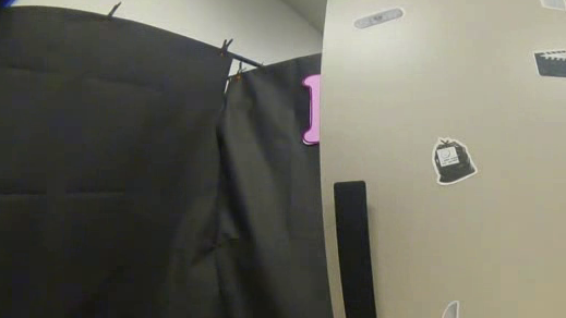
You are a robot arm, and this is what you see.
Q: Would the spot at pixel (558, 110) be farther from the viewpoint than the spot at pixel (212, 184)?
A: No.
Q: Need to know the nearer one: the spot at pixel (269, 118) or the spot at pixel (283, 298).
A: Should be the spot at pixel (283, 298).
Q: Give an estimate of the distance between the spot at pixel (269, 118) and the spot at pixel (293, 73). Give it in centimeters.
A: They're about 24 cm apart.
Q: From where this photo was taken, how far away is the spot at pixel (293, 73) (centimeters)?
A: The spot at pixel (293, 73) sits about 140 cm away.
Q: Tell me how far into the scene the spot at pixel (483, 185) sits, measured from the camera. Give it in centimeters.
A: Its depth is about 27 cm.
